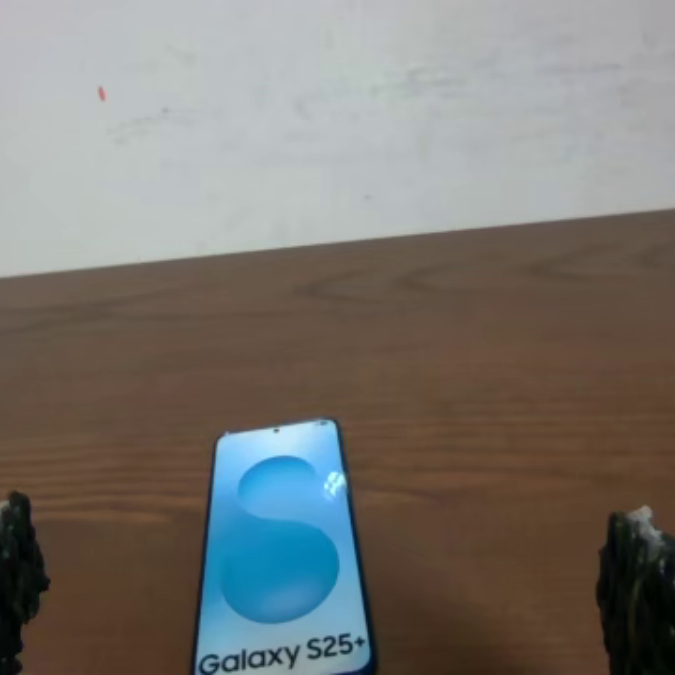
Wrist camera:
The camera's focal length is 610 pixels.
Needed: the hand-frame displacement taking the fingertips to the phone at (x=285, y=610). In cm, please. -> 1.7 to the left, 14.8 down, 11.3 forward
